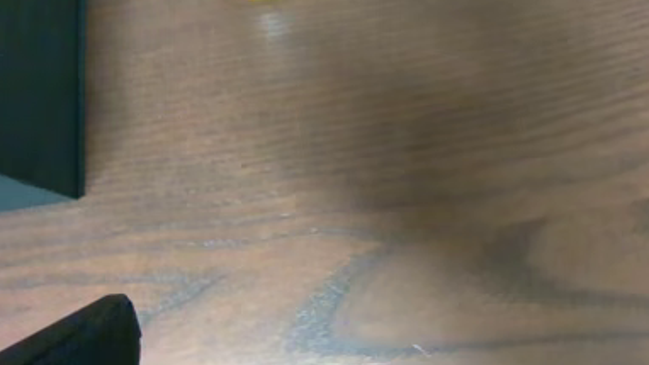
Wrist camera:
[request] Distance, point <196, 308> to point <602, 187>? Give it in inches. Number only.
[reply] 8.0
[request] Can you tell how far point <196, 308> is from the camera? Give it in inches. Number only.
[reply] 10.6
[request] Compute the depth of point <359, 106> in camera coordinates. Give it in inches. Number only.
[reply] 11.1
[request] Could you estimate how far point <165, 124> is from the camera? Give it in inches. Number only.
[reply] 11.4
